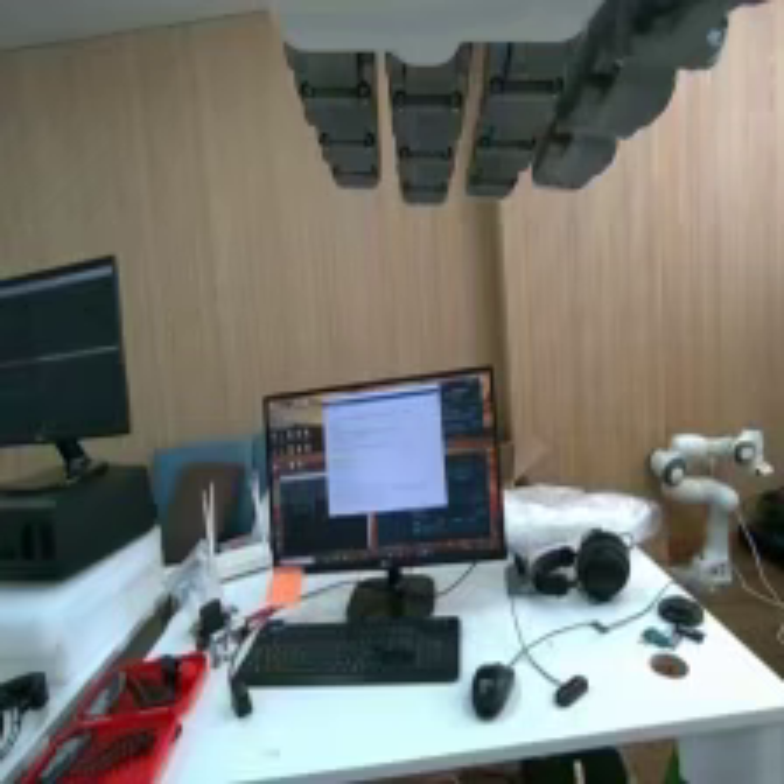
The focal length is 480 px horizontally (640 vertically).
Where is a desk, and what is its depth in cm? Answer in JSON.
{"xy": [540, 736], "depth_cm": 73.4}
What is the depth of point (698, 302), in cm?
257.5
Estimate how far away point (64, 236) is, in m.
2.66
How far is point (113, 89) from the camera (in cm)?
262.9
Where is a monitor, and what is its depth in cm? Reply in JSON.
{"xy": [386, 470], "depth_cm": 109.9}
